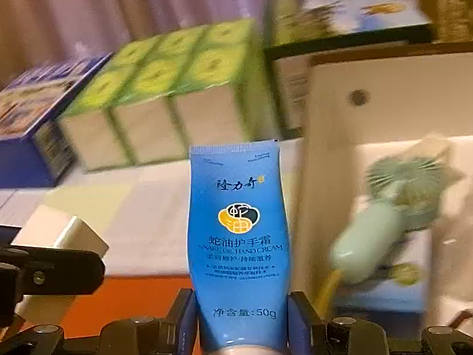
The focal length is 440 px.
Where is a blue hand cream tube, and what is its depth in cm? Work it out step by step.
Location: (237, 230)
Opposite edges: (193, 284), (288, 280)
Size in pixels = sqrt((288 - 193)^2 + (284 - 280)^2) = 95 px
Real size: about 3.2 cm
Distance from the camera = focal length * real size / size in pixels = 440 * 3.2 / 95 = 14.8 cm
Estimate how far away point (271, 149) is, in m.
0.19
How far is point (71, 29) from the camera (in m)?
1.61
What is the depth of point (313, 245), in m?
0.28
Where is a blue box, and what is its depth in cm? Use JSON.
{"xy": [12, 145], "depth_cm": 55.7}
